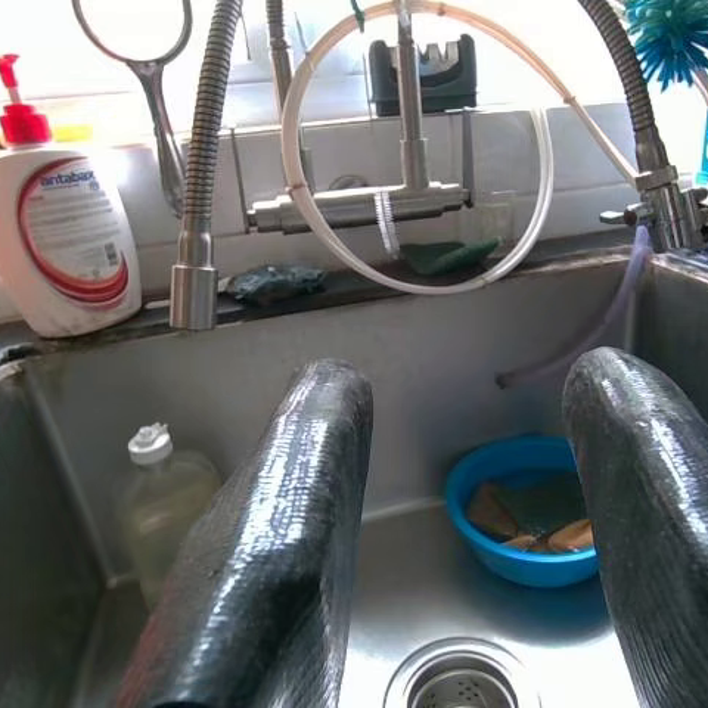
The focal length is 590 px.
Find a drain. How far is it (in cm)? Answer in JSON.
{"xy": [463, 671], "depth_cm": 40.7}
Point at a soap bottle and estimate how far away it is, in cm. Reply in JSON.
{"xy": [58, 232], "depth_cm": 40.0}
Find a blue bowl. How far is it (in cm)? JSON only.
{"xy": [519, 460], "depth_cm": 54.3}
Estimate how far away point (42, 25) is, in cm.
43.0
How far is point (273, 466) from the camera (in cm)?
6.6
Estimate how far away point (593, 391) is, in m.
0.09
